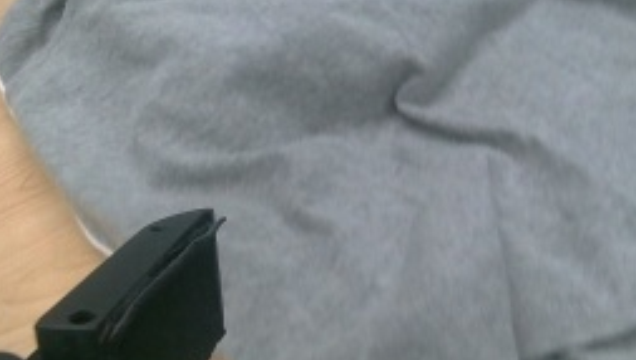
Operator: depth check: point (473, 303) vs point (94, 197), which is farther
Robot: Point (94, 197)
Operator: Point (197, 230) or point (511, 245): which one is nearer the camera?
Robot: Point (197, 230)
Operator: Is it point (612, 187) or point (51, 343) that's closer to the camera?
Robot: Point (51, 343)
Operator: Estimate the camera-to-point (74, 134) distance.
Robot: 24.4 centimetres
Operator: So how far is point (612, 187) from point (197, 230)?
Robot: 18.4 centimetres
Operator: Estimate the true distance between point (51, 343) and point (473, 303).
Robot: 12.4 centimetres
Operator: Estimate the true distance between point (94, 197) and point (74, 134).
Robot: 4.1 centimetres
